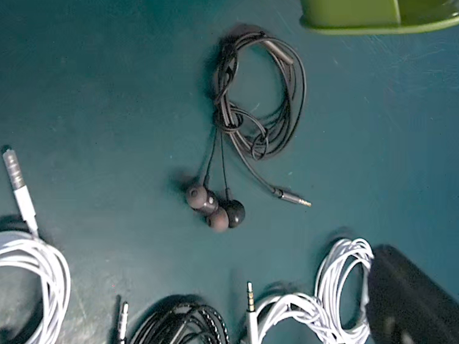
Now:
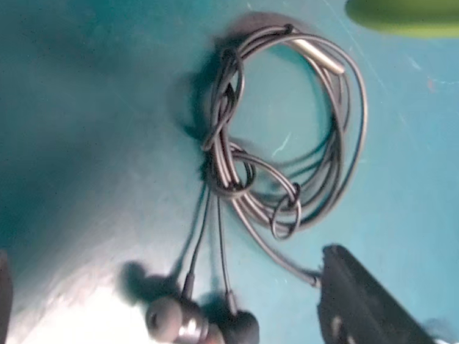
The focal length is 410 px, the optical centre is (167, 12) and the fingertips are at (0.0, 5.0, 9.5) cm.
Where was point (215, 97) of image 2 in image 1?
[220, 74]
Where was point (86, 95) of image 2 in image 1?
[151, 68]
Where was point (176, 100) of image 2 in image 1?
[198, 74]
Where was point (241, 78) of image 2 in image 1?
[236, 62]
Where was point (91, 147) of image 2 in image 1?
[153, 99]
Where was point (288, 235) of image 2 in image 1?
[260, 158]
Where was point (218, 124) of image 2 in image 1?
[223, 90]
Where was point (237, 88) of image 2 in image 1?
[233, 68]
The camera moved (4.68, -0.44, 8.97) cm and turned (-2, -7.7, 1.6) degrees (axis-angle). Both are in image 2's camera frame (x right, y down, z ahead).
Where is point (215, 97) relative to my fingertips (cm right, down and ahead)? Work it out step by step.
Same point in image 1: (220, 74)
Lens distortion: small
Corrected for the turn = (220, 74) rotated by (2, 7.7, -1.6) degrees = (279, 59)
Parallax in x = 279 - 215 = 64 px
Pixels from centre = 279 - 167 = 112 px
Depth = (focal length * move right - pixels from centre * move ahead) / parallax = (410 * 4.68 - 112 * 8.97) / 64 = (1918.8 - 1004.64) / 64 = 914.16 / 64 = 14.3 cm
Right of the camera ≈ 1.7 cm
Down from the camera ≈ 2.8 cm
Offset = (right, down, depth) - fingertips = (1.7, 2.8, 14.3) - (0.0, 5.0, 9.5) = (1.7, -2.2, 4.8) cm
Would the fingertips close on that exact spot? no
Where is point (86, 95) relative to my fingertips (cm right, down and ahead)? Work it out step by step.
Same point in image 1: (151, 68)
Lens distortion: small
Corrected for the turn = (151, 68) rotated by (2, 7.7, -1.6) degrees = (208, 53)
Parallax in x = 208 - 86 = 122 px
Pixels from centre = 208 - 167 = 41 px
Depth = (focal length * move right - pixels from centre * move ahead) / parallax = (410 * 4.68 - 41 * 8.97) / 122 = (1918.8 - 367.77) / 122 = 1551.03 / 122 = 12.7 cm
Right of the camera ≈ -2.5 cm
Down from the camera ≈ 2.4 cm
Offset = (right, down, depth) - fingertips = (-2.5, 2.4, 12.7) - (0.0, 5.0, 9.5) = (-2.5, -2.6, 3.2) cm
Would the fingertips close on that exact spot? no
